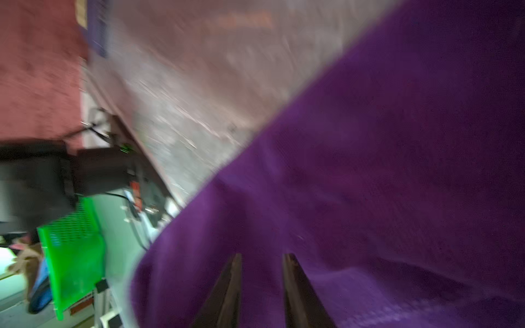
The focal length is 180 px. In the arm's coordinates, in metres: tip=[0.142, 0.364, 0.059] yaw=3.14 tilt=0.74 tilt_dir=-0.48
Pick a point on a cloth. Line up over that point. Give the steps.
Cloth: at (378, 183)
Where the gripper would land: (299, 232)
Offset right in the picture ≈ 0.043 m
Offset up in the picture ≈ 0.040 m
Picture right, in the arm's axes = (cos(yaw), sin(yaw)) = (cos(3.14), sin(3.14)) = (-1.000, 0.002)
Picture up, in the arm's axes = (-sin(yaw), cos(yaw)) = (-0.002, -1.000)
Move = offset right × picture right + offset up × picture up = 0.043 × (-1.000, 0.002) + 0.040 × (-0.002, -1.000) = (-0.043, -0.040) m
Target = tip + move = (0.142, 0.364) + (-0.043, -0.040) = (0.099, 0.324) m
Distance to move = √((-0.043)² + (-0.040)²) = 0.059 m
Already lined up (within 0.02 m)? 0.059 ≥ 0.02, so no
